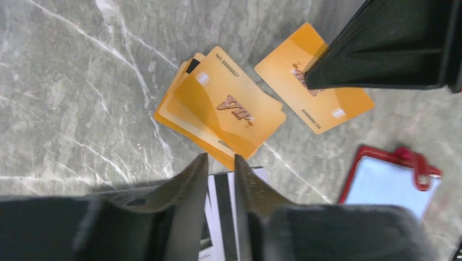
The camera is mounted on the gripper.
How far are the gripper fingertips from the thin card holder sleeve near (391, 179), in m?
Estimated at 0.195m.

